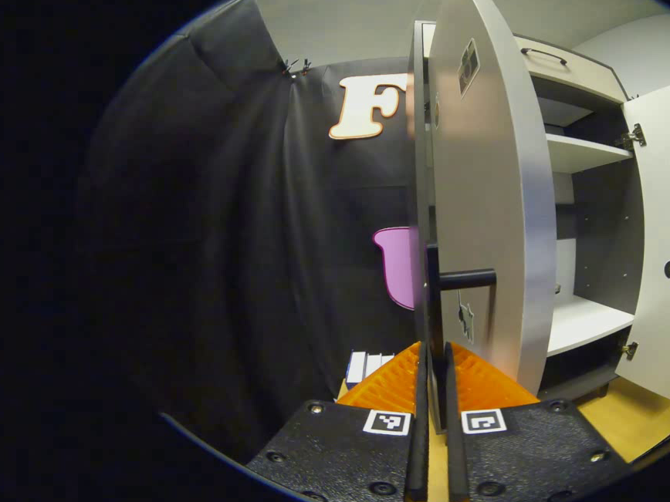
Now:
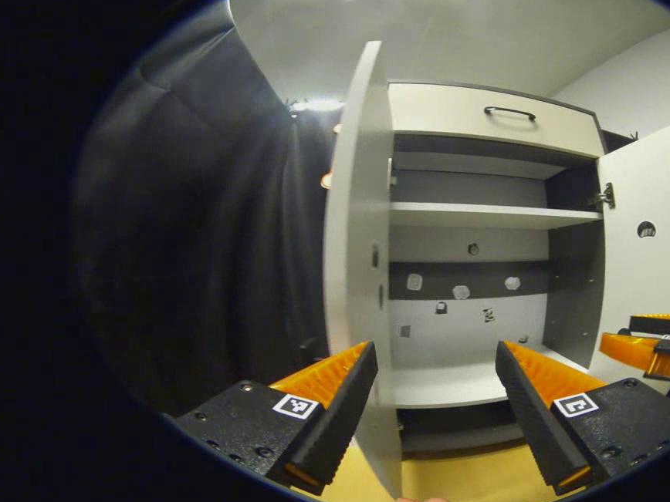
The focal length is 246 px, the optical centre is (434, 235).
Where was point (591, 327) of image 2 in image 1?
[632, 266]
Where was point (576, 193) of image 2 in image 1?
[604, 134]
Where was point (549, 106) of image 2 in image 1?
[573, 55]
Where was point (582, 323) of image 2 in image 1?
[621, 264]
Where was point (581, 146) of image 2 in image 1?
[608, 91]
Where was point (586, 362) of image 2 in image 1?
[630, 308]
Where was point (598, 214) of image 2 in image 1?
[629, 152]
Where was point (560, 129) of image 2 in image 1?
[588, 75]
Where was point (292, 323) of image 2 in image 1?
[304, 295]
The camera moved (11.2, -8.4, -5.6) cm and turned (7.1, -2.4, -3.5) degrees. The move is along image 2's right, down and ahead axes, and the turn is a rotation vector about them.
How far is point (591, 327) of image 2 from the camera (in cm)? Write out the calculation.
Match in image 1: (632, 266)
Lens distortion: too large to triangulate
Estimated depth ≈ 47.3 cm
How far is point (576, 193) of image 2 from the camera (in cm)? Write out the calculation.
Match in image 1: (604, 134)
Lens distortion: too large to triangulate
Estimated depth ≈ 57.1 cm
